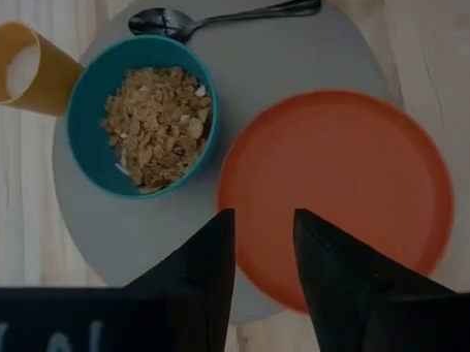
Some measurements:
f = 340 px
Query: how should the end effector move to reach the small yellow cup at pixel (43, 98), relative to itself
Measure in cm.
Result: I'd say 19.8cm to the left, 1.1cm up and 22.4cm forward.
Query: how should the end effector move to reach the bowl at pixel (142, 52), relative to itself
Measure in cm.
Result: I'd say 10.6cm to the left, 5.2cm up and 24.5cm forward.
